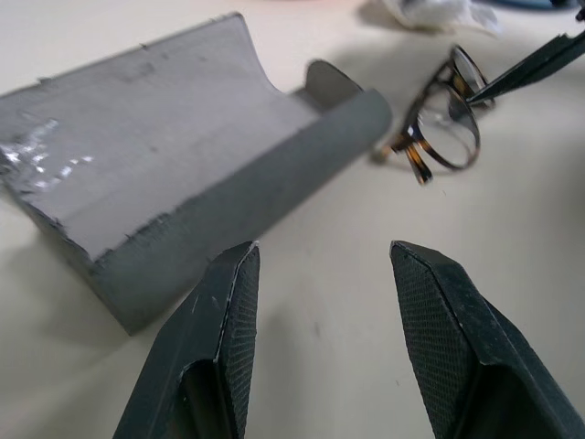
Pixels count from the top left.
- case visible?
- yes
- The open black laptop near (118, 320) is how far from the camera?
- not found
